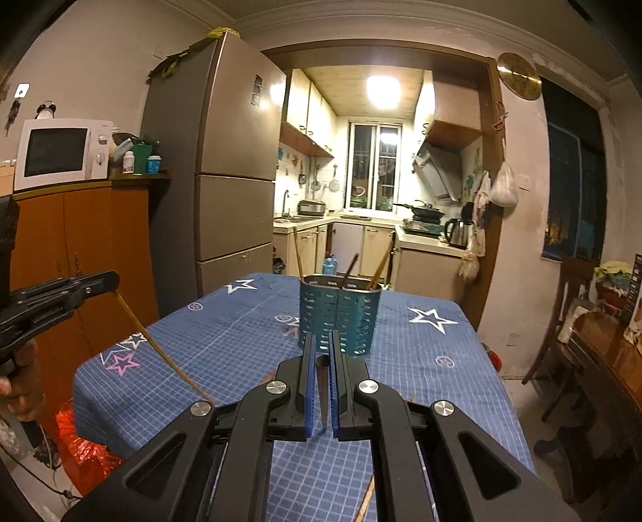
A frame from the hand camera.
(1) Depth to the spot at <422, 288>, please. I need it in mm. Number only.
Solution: 1613
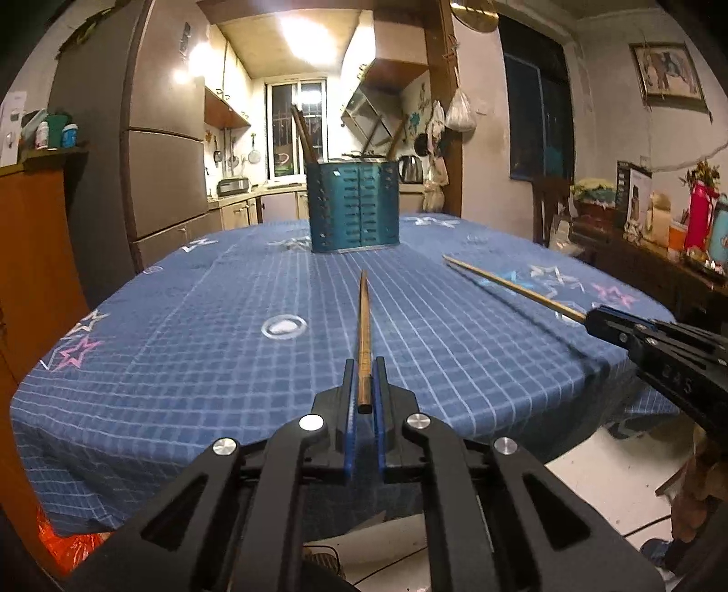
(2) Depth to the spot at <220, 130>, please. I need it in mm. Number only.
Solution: 2536
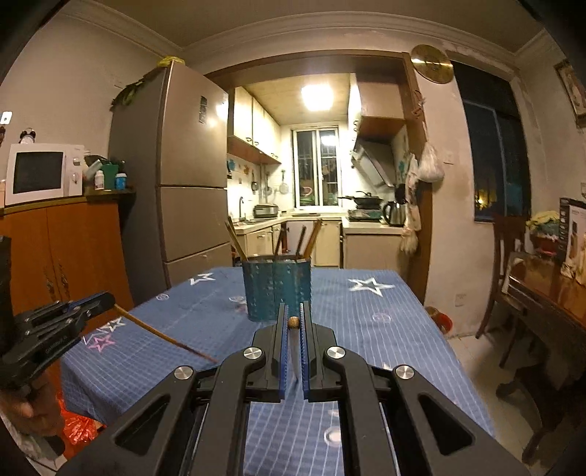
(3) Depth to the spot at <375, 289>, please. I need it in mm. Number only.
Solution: 635
